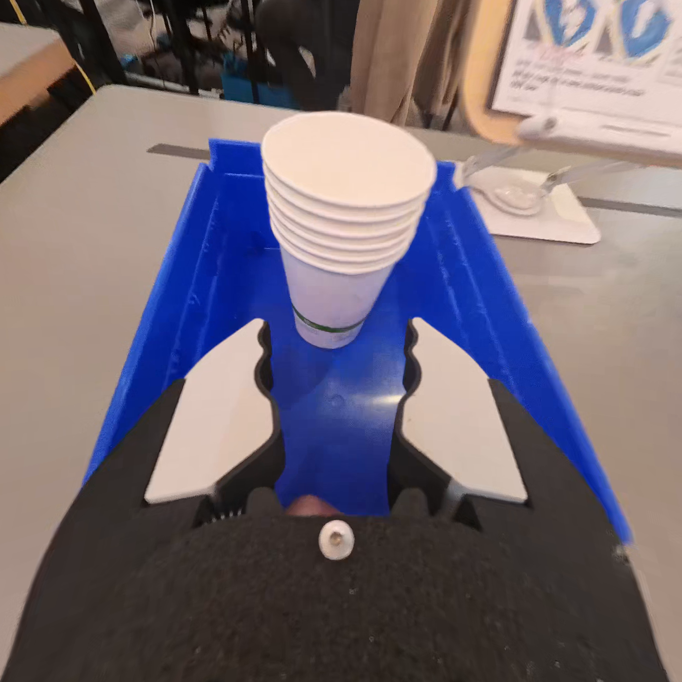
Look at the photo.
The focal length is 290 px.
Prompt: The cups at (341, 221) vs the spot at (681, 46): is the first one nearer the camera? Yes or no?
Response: yes

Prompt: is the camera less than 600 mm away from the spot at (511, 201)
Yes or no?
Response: yes

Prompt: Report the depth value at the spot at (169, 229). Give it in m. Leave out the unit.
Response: 0.314

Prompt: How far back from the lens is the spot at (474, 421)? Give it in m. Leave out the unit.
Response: 0.075

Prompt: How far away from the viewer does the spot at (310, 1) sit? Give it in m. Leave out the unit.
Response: 1.164

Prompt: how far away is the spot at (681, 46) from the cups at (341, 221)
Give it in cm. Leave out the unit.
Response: 35.7

